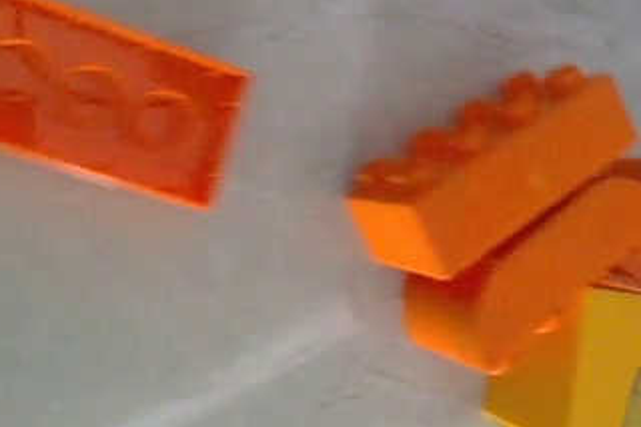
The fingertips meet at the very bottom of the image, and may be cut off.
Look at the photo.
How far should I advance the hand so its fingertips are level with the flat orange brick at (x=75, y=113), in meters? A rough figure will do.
Still 0.08 meters.
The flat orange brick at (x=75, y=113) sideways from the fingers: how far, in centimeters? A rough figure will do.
Probably 4 centimeters to the left.
